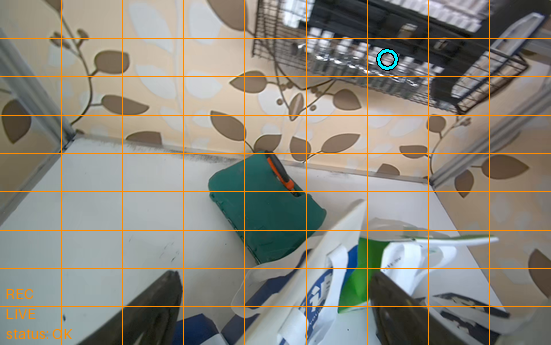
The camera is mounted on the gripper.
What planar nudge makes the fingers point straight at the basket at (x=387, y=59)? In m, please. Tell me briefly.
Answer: 0.153m right and 0.098m up.
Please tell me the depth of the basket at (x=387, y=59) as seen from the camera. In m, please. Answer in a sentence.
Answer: The basket at (x=387, y=59) sits about 0.260m away.
